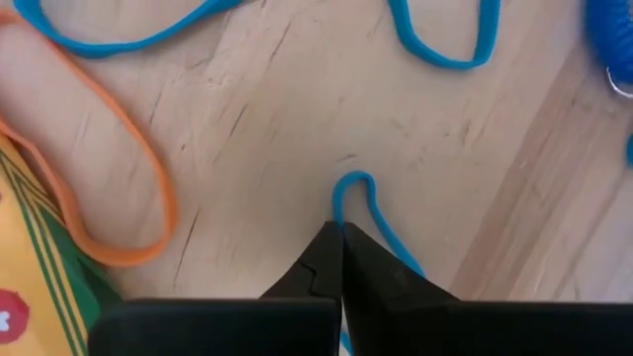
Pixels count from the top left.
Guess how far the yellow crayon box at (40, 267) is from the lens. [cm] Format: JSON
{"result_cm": 8.3}
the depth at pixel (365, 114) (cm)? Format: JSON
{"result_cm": 10.0}
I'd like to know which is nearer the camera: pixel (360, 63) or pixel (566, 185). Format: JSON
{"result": "pixel (360, 63)"}
